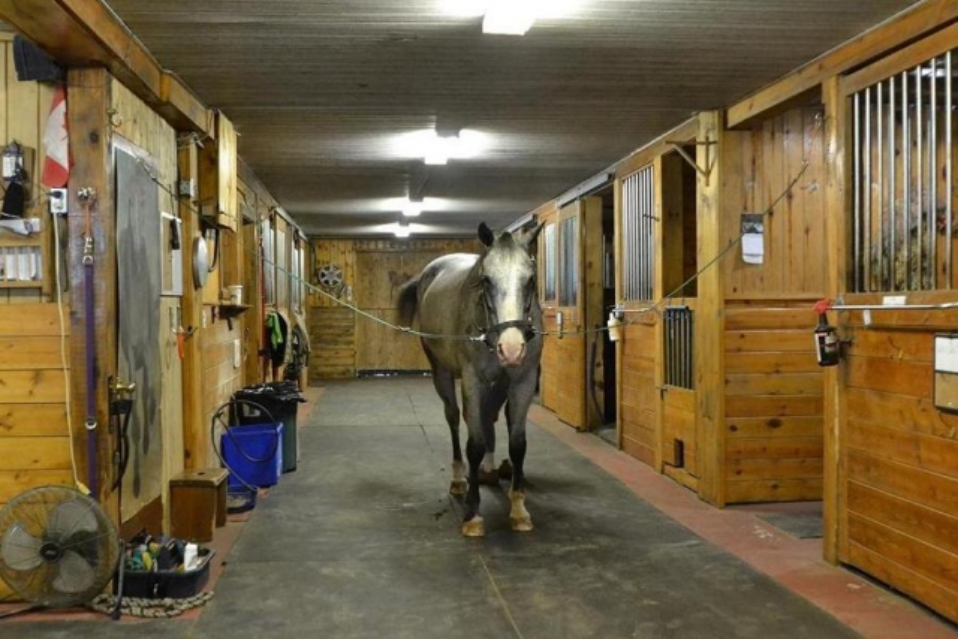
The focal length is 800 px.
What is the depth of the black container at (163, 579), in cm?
323.6
